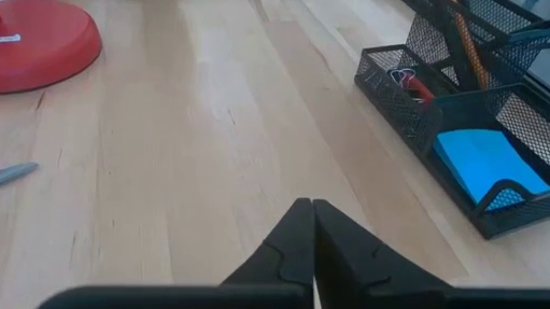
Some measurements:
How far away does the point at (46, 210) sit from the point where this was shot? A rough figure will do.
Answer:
241mm
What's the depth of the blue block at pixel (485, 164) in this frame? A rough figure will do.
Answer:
286mm
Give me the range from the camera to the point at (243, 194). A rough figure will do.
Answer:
263mm
